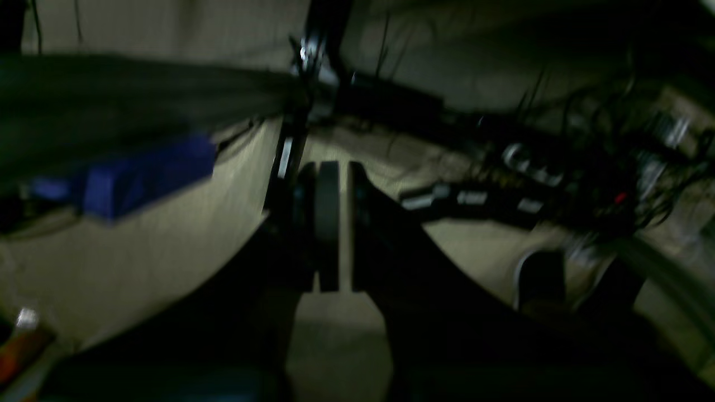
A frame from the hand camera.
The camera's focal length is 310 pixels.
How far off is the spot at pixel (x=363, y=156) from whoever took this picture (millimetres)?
about 834 millimetres
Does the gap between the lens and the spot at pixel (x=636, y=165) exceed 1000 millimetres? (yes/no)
no
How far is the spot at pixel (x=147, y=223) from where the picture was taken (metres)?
about 0.981 metres
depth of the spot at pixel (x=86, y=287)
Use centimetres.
about 112.8 centimetres
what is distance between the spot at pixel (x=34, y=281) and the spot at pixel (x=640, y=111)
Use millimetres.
about 2002 millimetres
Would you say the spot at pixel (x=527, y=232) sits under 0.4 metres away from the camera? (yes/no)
no
